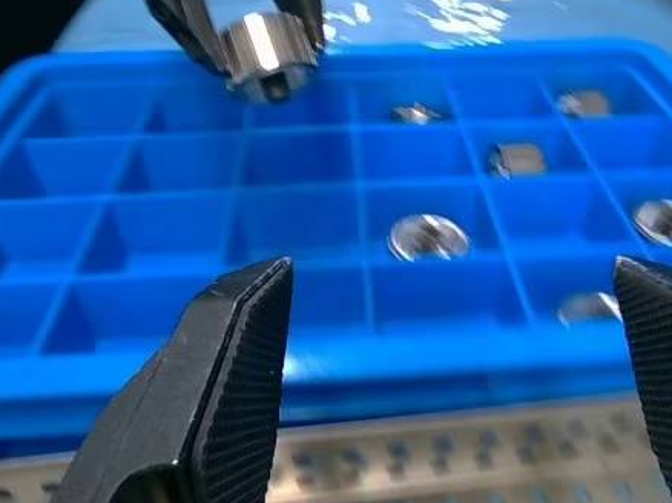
The spot at pixel 329,385 is how far from the spot at pixel 263,437? A rough figure will do. Answer in a sentence. In the real scene, the spot at pixel 263,437 and the spot at pixel 329,385 are separated by 10 centimetres, point to point.
Need depth of the spot at pixel 329,385 from the camera. A rough figure will do. Answer in a sentence. Looking through the camera, the spot at pixel 329,385 is about 18 centimetres away.
The spot at pixel 88,209 and the spot at pixel 263,437: which is further from the camera? Answer in a sentence. In terms of distance to the camera, between the spot at pixel 88,209 and the spot at pixel 263,437 the larger belongs to the spot at pixel 88,209.
How far off is the spot at pixel 612,71 from whoever took this picture? A rough figure will do. Answer in a sentence. The spot at pixel 612,71 lies at roughly 32 centimetres from the camera.
Give me the depth of the spot at pixel 358,247. A rough figure will do. Answer in a sentence. Relative to the camera, the spot at pixel 358,247 sits at a depth of 27 centimetres.
